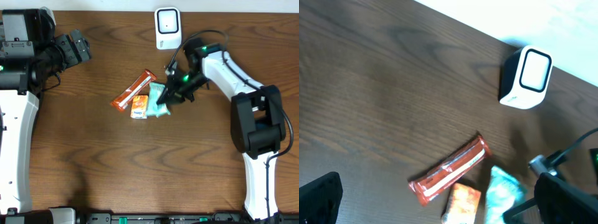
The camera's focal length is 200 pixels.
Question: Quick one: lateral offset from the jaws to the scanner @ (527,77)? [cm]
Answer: Estimate: 18.5 cm to the right.

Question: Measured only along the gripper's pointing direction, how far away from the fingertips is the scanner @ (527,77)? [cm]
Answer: Approximately 33.8 cm.

